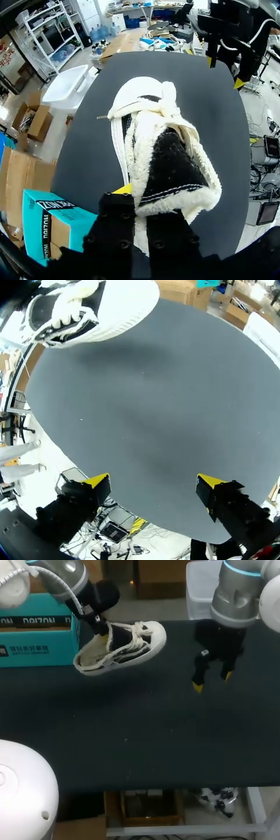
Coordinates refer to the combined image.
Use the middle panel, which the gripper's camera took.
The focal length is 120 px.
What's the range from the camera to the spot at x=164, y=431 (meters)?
0.271 meters
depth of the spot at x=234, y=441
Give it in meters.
0.232 meters
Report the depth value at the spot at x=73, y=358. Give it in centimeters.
35.7 centimeters
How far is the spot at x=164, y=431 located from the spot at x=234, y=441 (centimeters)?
18.0 centimeters
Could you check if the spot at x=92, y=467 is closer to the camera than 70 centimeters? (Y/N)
Y
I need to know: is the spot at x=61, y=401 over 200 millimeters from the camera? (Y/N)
Y
